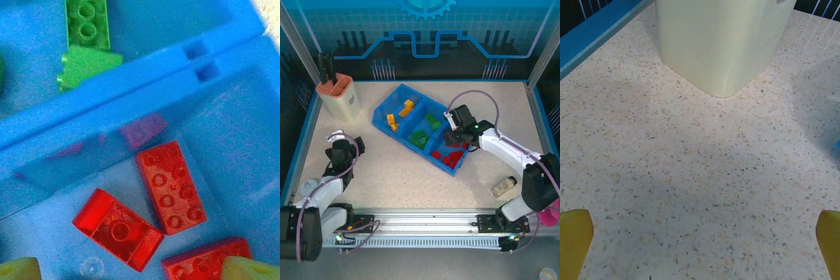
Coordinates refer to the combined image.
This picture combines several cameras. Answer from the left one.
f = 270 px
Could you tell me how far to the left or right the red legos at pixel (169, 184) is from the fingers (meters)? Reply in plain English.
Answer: The side-to-side move that centers the gripper on the red legos at pixel (169, 184) is 0.030 meters to the right.
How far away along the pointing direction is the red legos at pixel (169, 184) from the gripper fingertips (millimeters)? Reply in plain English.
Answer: The axial distance from the jaws to the red legos at pixel (169, 184) is 106 millimeters.
